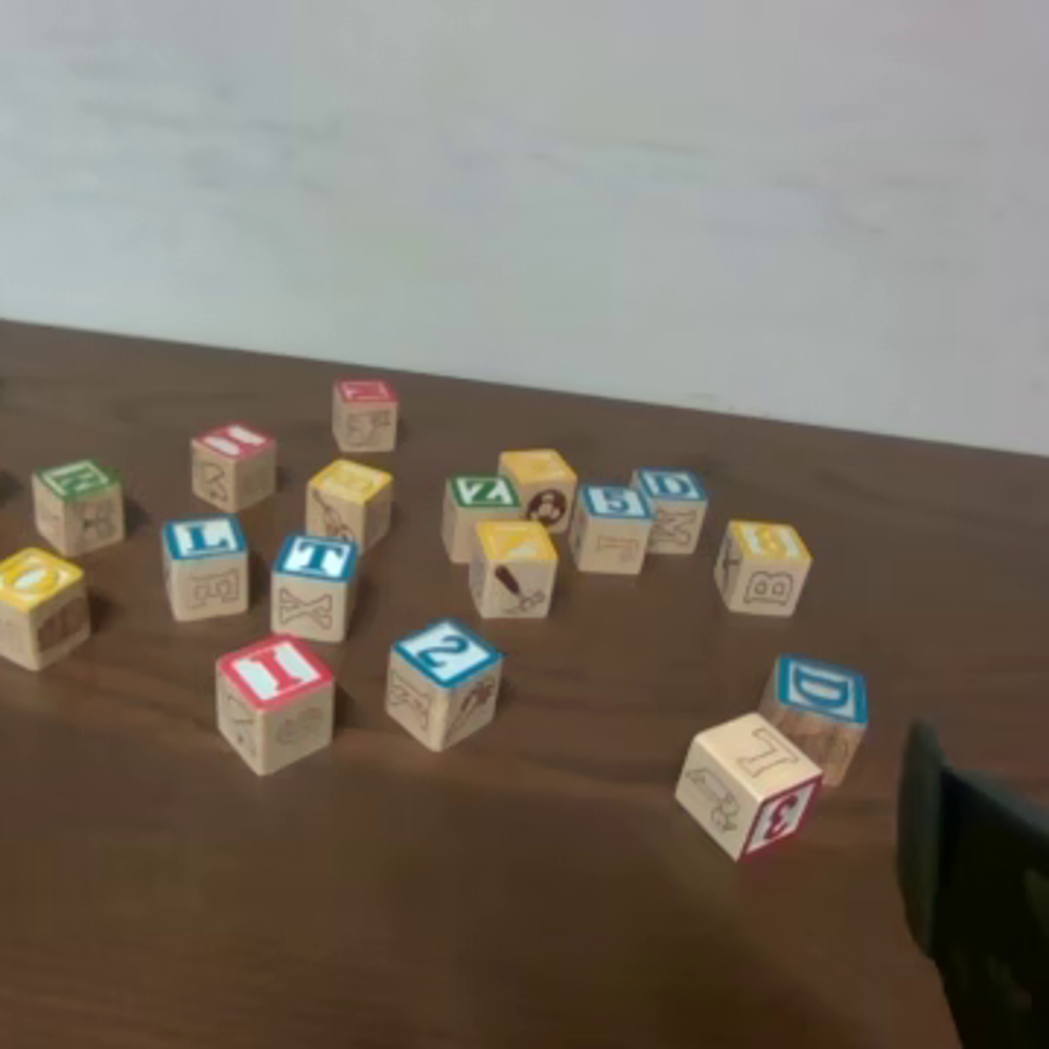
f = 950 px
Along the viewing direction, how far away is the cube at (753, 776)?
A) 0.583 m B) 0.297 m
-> B
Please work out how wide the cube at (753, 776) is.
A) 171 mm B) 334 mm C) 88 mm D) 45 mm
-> D
